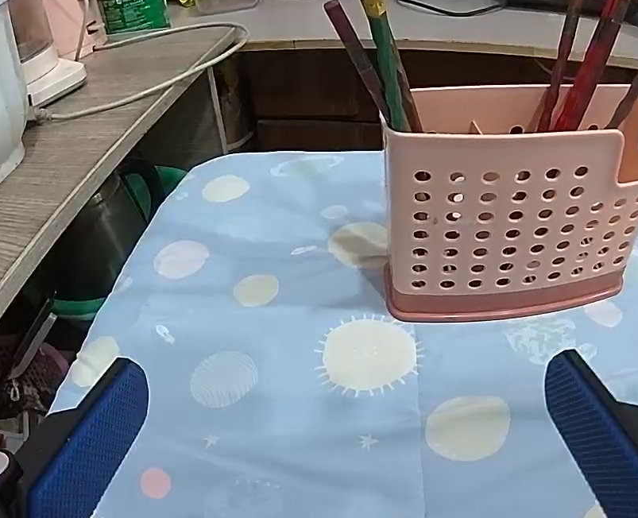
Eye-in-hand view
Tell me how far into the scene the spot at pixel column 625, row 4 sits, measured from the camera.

23.1 cm

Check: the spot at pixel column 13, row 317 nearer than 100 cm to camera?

yes

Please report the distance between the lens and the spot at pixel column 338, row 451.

27.1 cm

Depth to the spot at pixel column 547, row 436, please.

25.6 cm

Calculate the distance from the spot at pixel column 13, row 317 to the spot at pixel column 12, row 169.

28.6 cm

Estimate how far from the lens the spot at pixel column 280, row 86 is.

86.4 cm

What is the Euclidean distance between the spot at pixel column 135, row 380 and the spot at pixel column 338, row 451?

19.1 cm

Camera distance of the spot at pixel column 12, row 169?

42.2 cm

